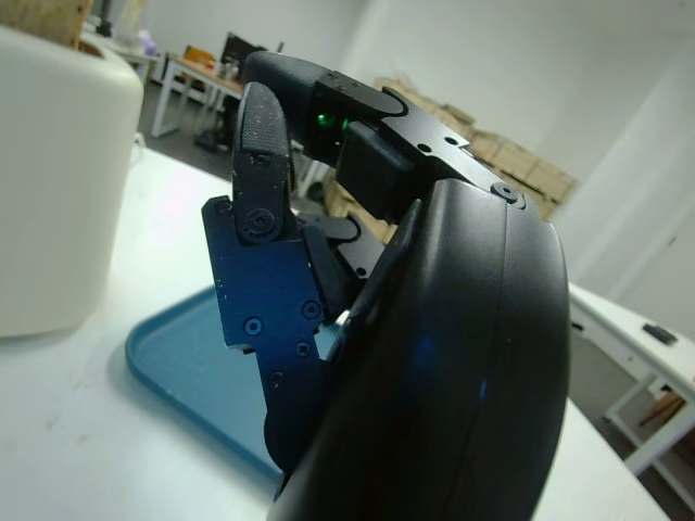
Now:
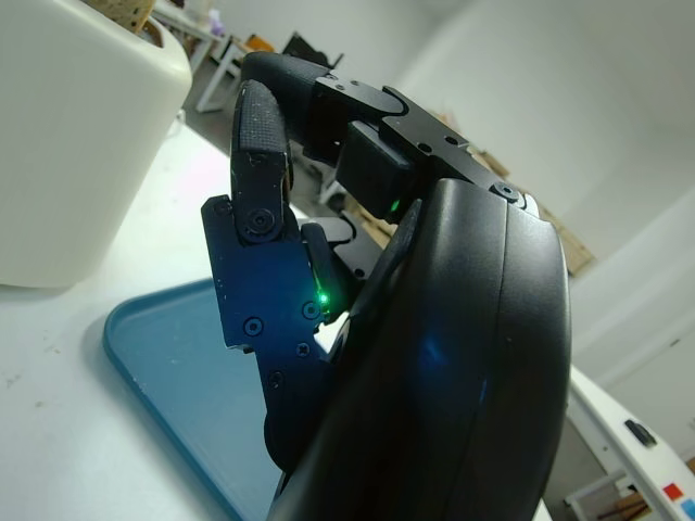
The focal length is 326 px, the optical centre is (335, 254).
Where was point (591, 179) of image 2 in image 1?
[555, 106]
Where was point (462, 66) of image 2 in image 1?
[403, 26]
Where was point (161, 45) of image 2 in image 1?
[103, 59]
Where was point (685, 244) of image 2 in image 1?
[660, 145]
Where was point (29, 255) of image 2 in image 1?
[32, 300]
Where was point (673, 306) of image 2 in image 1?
[662, 208]
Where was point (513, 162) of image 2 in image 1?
[476, 108]
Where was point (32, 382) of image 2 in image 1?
[70, 419]
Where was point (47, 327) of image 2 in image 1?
[69, 366]
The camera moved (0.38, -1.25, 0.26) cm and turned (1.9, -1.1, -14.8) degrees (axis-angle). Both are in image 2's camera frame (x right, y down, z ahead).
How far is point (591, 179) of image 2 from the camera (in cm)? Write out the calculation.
Match in image 1: (555, 106)
Lens distortion: small
With the camera's turn undone = (555, 106) rotated by (-1.9, 1.1, 14.8) degrees = (591, 178)
Disparity in y = 178 - 179 = -1 px, too small to triangulate
Depth ~ 320.5 cm
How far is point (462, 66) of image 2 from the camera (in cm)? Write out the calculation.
Match in image 1: (403, 26)
Lens distortion: small
With the camera's turn undone = (403, 26) rotated by (-1.9, 1.1, 14.8) degrees = (462, 65)
Disparity in y = 65 - 66 = -1 px, too small to triangulate
Depth ~ 318.7 cm
